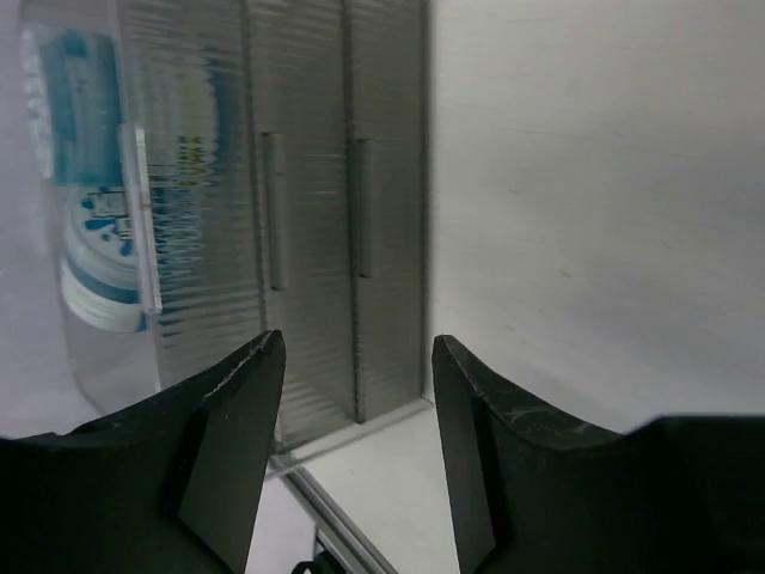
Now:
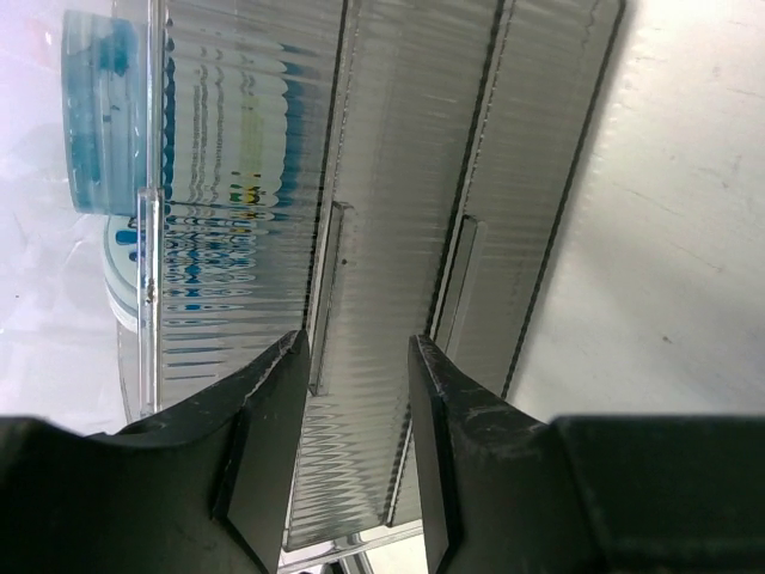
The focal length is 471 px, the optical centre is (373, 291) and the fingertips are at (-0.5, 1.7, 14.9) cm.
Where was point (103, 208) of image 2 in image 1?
[76, 173]
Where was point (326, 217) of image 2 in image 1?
[258, 145]
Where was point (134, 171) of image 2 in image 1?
[105, 127]
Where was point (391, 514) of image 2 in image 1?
[361, 410]
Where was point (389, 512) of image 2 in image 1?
[358, 407]
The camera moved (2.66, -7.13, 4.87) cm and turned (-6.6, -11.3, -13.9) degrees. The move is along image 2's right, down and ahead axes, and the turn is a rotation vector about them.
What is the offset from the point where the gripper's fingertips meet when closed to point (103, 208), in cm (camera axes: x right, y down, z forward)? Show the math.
In image 1: (76, 173)
Lens distortion: small
Corrected for the turn = (76, 173) rotated by (6.6, 11.3, 13.9) degrees = (223, 73)
Shift in y = 73 - 208 = -135 px
Pixels from centre = 73 - 291 = -218 px
Depth = (focal length × move down - pixels from centre × move ahead) / shift = (471 × (-7.13) - (-218) × 4.87) / (-135) = (-3358.23 - (-1061.66)) / (-135) = -2296.57 / (-135) = 17.0 cm
Right of the camera ≈ -9.9 cm
Down from the camera ≈ -3.0 cm
Offset = (right, down, depth) - fingertips = (-9.9, -3.0, 17.0) - (-0.5, 1.7, 14.9) = (-9.4, -4.7, 2.1) cm
Between the fingers? no
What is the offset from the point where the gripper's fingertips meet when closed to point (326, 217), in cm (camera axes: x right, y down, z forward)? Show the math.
In image 1: (258, 145)
Lens distortion: small
Corrected for the turn = (258, 145) rotated by (6.6, 11.3, 13.9) degrees = (395, 74)
Shift in y = 74 - 217 = -143 px
Pixels from centre = 74 - 291 = -217 px
Depth = (focal length × move down - pixels from centre × move ahead) / shift = (471 × (-7.13) - (-217) × 4.87) / (-143) = (-3358.23 - (-1056.79)) / (-143) = -2301.44 / (-143) = 16.1 cm
Right of the camera = (x - centre x) × depth / focal length = (326 - 373) × 16.1 / 471 = -1.6 cm
Down from the camera = (y - centre y) × depth / focal length = (217 - 291) × 16.1 / 471 = -2.5 cm
Offset = (right, down, depth) - fingertips = (-1.6, -2.5, 16.1) - (-0.5, 1.7, 14.9) = (-1.1, -4.2, 1.2) cm
Between the fingers? no
